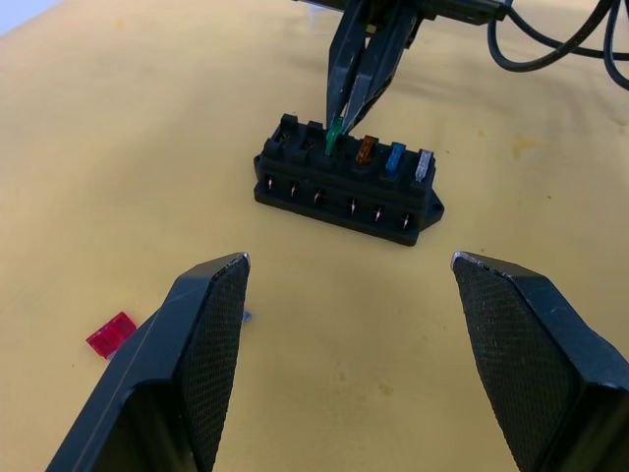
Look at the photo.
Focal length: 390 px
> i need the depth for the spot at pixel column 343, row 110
The spot at pixel column 343, row 110 sits about 19.1 centimetres away.
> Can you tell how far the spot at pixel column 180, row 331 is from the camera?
That's 6.3 centimetres.
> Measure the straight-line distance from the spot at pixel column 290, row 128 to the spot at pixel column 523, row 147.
It's about 15.8 centimetres.
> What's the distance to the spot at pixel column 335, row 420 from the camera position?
Depth: 15.5 centimetres.
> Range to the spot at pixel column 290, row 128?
20.2 centimetres, roughly.
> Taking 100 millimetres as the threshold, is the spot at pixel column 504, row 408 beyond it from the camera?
No
